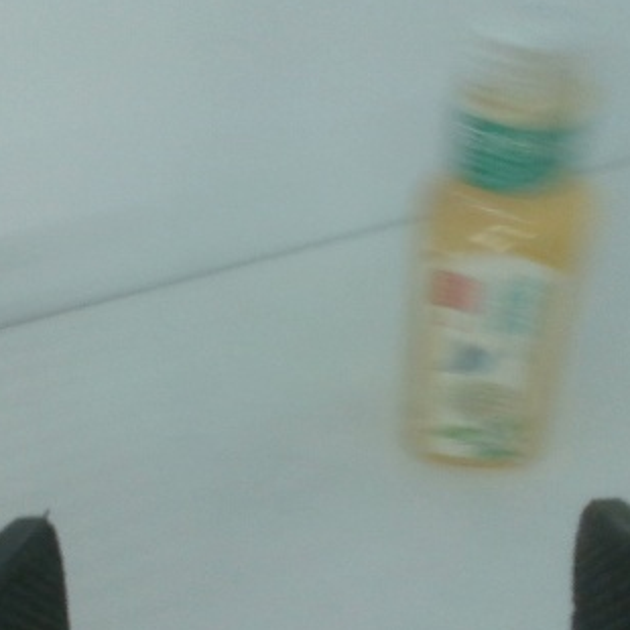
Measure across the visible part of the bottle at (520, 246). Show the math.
True size: about 6.0 cm
Opposite edges: (419, 227), (581, 258)
Size in pixels = sqrt((581 - 419)^2 + (258 - 227)^2) = 165 px
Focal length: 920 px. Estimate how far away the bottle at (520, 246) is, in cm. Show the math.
Distance = focal length * true size / size in pixels = 920 * 6.0 / 165 = 33.5 cm
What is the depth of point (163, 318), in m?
0.519
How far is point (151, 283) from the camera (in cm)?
53.3
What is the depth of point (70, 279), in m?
0.515
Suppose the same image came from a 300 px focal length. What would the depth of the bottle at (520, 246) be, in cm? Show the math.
Distance = focal length * true size / size in pixels = 300 * 6.0 / 165 = 10.9 cm
